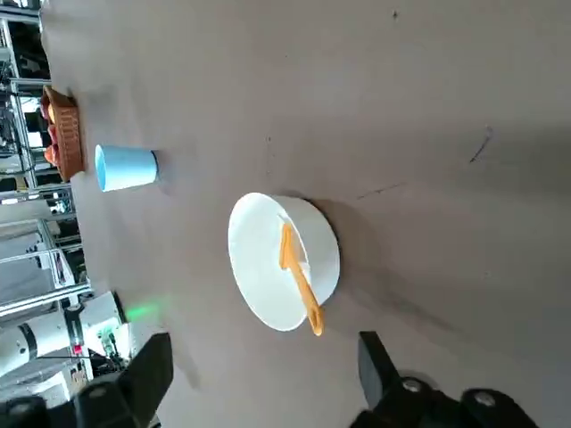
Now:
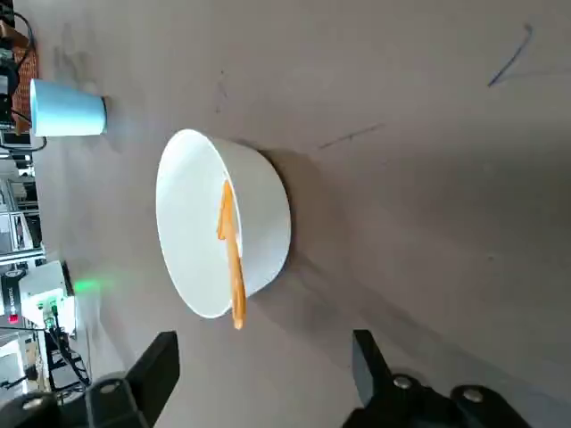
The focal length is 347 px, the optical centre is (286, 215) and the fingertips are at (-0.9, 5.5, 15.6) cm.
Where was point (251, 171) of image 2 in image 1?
[308, 219]
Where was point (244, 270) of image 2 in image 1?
[313, 294]
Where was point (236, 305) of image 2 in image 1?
[315, 320]
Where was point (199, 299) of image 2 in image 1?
[273, 316]
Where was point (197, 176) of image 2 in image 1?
[259, 222]
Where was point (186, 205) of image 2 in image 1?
[252, 244]
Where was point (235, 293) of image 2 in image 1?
[313, 311]
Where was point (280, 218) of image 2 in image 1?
[331, 251]
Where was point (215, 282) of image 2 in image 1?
[283, 302]
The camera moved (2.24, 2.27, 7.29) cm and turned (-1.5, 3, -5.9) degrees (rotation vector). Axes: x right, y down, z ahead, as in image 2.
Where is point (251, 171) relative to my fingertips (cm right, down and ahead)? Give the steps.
Match in image 1: (308, 219)
Lens distortion: small
With the camera's turn undone = (308, 219) rotated by (1.5, -3, 5.9) degrees = (290, 211)
Parallax in y = 211 - 171 = 40 px
Pixels from centre = 211 - 215 = -4 px
Depth = (focal length · move down - pixels from centre · move ahead) / parallax = (347 · 2.27 - (-4) · 7.29) / 40 = (787.69 - (-29.16)) / 40 = 816.85 / 40 = 20.4 cm
Right of the camera = (x - centre x) · depth / focal length = (251 - 286) · 20.4 / 347 = -2.1 cm
Down from the camera = (y - centre y) · depth / focal length = (171 - 215) · 20.4 / 347 = -2.6 cm
Offset = (right, down, depth) - fingertips = (-2.1, -2.6, 20.4) - (-0.9, 5.5, 15.6) = (-1.2, -8.1, 4.8) cm
Between the fingers? no
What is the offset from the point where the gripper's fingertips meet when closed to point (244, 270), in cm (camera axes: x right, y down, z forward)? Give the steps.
Match in image 1: (313, 294)
Lens distortion: small
With the camera's turn undone = (313, 294) rotated by (1.5, -3, 5.9) degrees = (287, 286)
Parallax in x = 287 - 244 = 43 px
Pixels from centre = 287 - 286 = 1 px
Depth = (focal length · move right - pixels from centre · move ahead) / parallax = (347 · 2.24 - 1 · 7.29) / 43 = (777.28 - 7.29) / 43 = 769.99 / 43 = 17.9 cm
Right of the camera = (x - centre x) · depth / focal length = (244 - 286) · 17.9 / 347 = -2.2 cm
Down from the camera = (y - centre y) · depth / focal length = (270 - 215) · 17.9 / 347 = 2.8 cm
Offset = (right, down, depth) - fingertips = (-2.2, 2.8, 17.9) - (-0.9, 5.5, 15.6) = (-1.3, -2.7, 2.3) cm
Between the fingers? no
